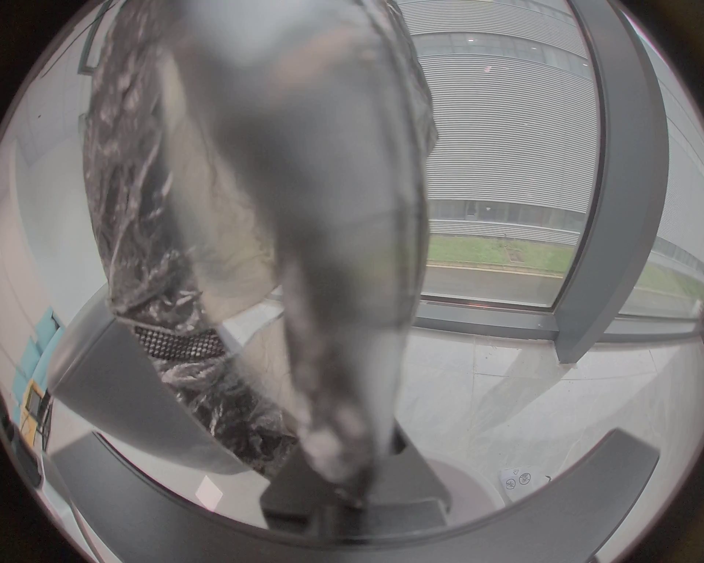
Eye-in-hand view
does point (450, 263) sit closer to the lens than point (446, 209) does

nope

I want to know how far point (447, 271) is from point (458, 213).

6.7 inches

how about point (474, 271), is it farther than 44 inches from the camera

nope

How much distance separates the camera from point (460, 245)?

17.9 inches

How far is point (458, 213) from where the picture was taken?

16.1 inches

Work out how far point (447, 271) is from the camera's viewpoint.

20.1 inches

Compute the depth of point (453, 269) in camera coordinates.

19.7 inches

